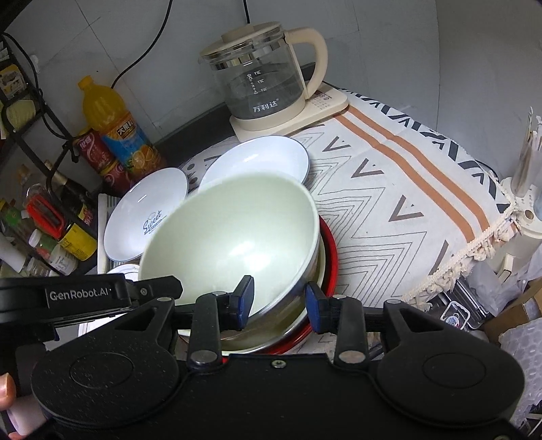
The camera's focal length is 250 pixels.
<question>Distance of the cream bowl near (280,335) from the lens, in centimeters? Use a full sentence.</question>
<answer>The distance from the camera to the cream bowl near (280,335) is 14 centimeters.</answer>
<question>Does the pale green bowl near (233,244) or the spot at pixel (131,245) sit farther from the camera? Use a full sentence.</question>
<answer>Of the pale green bowl near (233,244) and the spot at pixel (131,245), the more remote from the camera is the spot at pixel (131,245).</answer>
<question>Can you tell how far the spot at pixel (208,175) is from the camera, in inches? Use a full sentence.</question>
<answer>The camera sees the spot at pixel (208,175) at a depth of 15 inches.</answer>
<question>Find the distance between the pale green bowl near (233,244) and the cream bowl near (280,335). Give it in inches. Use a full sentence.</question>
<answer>The real-world distance between the pale green bowl near (233,244) and the cream bowl near (280,335) is approximately 4 inches.</answer>
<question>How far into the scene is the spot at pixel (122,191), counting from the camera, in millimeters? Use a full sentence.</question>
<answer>The range from the camera to the spot at pixel (122,191) is 484 millimeters.</answer>
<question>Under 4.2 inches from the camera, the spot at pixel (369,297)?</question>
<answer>No</answer>
